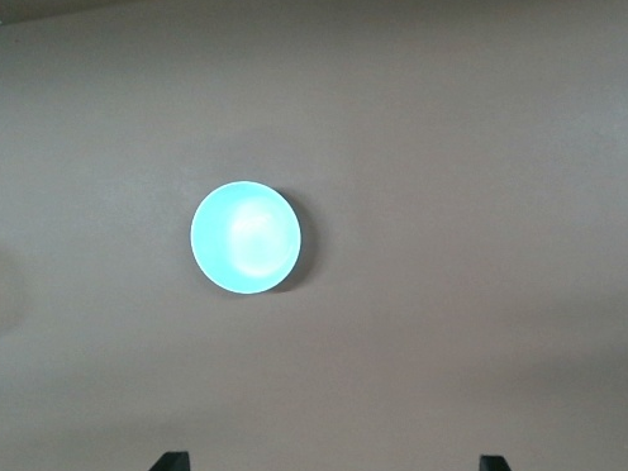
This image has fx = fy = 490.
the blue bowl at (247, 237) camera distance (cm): 56.5
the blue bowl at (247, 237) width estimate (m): 0.122
